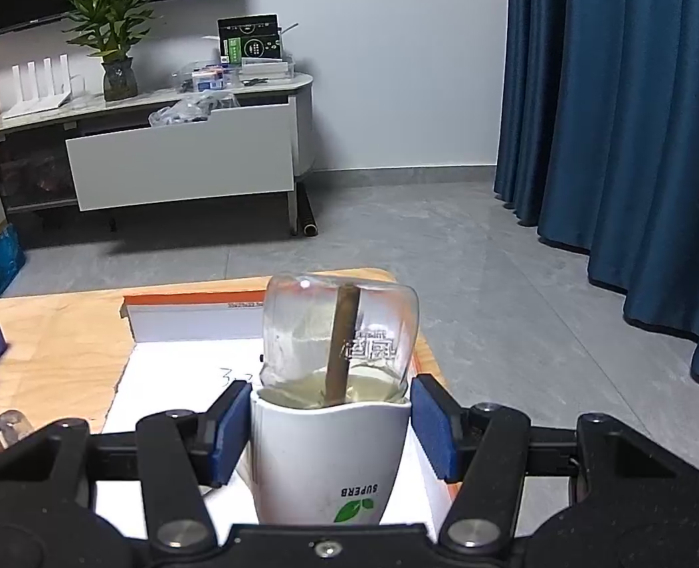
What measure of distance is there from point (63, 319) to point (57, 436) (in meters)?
0.438

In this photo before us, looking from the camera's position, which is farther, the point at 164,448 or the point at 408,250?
the point at 408,250

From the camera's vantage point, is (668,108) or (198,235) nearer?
(668,108)

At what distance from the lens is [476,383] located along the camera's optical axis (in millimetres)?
925

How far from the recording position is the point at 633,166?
1.028m

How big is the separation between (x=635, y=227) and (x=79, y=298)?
3.840 ft

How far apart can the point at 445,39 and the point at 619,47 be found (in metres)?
0.652

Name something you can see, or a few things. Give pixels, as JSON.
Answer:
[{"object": "clear bottle", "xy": [342, 342]}]

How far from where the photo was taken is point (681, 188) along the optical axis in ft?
2.841

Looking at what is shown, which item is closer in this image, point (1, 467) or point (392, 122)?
point (1, 467)

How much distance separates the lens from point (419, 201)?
1698 millimetres

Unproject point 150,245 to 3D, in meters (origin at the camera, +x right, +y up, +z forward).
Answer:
(-0.601, 0.113, 1.415)

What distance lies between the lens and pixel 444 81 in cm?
161.3

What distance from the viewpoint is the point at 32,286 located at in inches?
47.86

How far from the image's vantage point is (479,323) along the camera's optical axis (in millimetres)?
1093

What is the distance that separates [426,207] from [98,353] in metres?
1.381

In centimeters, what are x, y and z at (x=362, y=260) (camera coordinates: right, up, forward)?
(3.6, 6.3, 134.0)

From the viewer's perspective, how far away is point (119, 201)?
47.97 inches
